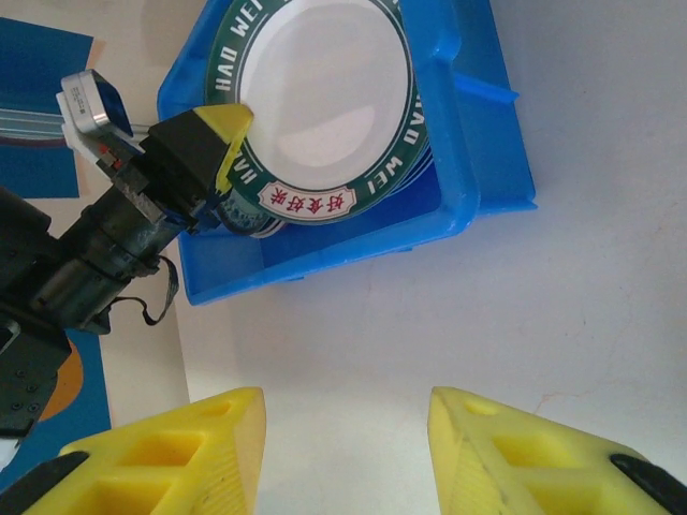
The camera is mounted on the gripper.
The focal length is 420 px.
Could you figure out which of pixel (545, 76) and pixel (141, 29) is farther away?
Answer:
Pixel (141, 29)
Could you figure out which of pixel (268, 475) and pixel (307, 106) is farther away?
Answer:
Pixel (268, 475)
Could you figure out which of pixel (443, 192) and pixel (498, 315) is farther away?
Answer:
Pixel (498, 315)
camera to pixel (390, 234) distance pls
Answer:
212 mm
How far would I have to move to get from pixel (141, 29) to pixel (268, 475) in a straight line?
Answer:
617 mm
What is the true 3D distance from pixel (498, 315) to pixel (390, 234)?
Answer:
112 mm
Measure the straight-line distance from pixel (443, 192) to pixel (307, 106).
Answer:
156 mm
